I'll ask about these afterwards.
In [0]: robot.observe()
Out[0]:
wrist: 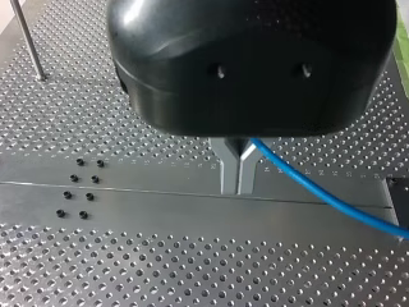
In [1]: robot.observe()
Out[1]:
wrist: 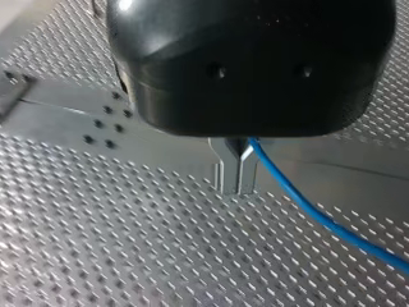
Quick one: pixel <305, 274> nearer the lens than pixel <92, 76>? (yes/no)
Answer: yes
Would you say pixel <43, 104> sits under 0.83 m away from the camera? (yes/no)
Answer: yes
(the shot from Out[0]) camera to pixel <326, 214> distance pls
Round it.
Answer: 0.52 m from the camera.
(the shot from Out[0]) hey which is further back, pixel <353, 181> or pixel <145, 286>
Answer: Probably pixel <353, 181>.
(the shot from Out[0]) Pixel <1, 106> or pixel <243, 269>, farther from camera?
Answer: Pixel <1, 106>, I'd say.
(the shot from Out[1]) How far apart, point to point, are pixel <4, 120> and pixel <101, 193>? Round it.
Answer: Best guess: 0.19 m.
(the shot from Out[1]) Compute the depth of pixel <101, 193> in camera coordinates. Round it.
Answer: That's 0.47 m.
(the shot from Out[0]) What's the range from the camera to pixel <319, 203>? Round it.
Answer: Close to 0.53 m.
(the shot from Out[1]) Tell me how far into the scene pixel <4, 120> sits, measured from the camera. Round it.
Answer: That's 0.54 m.
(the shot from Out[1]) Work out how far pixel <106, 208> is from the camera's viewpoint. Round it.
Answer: 0.45 m or so.
